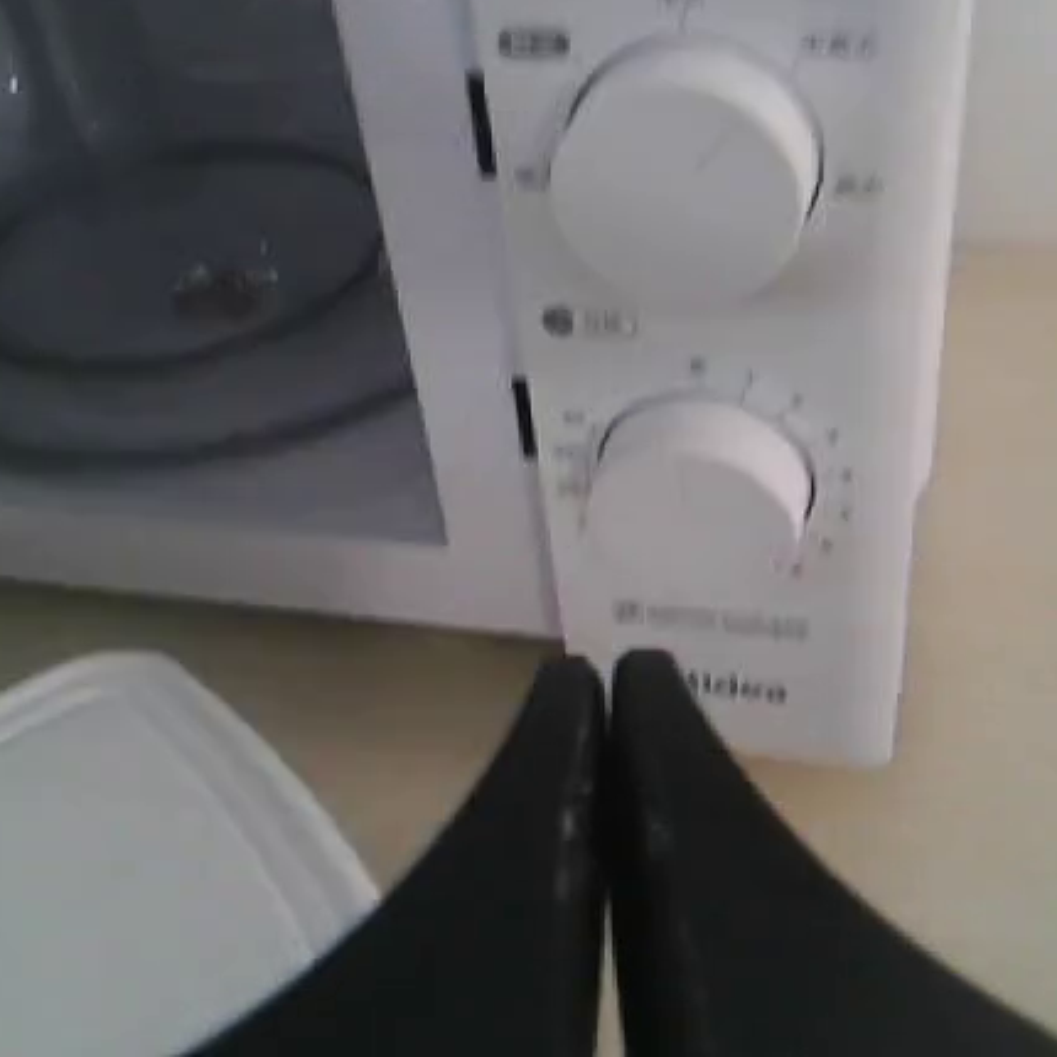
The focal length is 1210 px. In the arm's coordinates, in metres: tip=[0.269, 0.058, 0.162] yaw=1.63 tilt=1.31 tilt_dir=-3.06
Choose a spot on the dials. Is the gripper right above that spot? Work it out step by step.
Dials: pixel (687, 170)
Going straight down, the gripper lands: below the image
Gap right in the image ≈ 0.015 m
Gap up in the image ≈ 0.106 m
Image right, in the arm's axes = (cos(yaw), sin(yaw)) = (cos(1.63), sin(1.63)) = (-0.059, 0.998)
Image up, in the arm's axes = (-sin(yaw), cos(yaw)) = (-0.998, -0.059)
Move = gap right * image right + gap up * image up = 0.015 * (-0.059, 0.998) + 0.106 * (-0.998, -0.059) = (-0.107, 0.009) m
Target = tip + move = (0.269, 0.058) + (-0.107, 0.009) = (0.162, 0.067) m
Distance to move = sqrt((-0.107)^2 + 0.009^2) = 0.107 m
Lined up (within 0.02 m)? 0.107 >= 0.02, so no
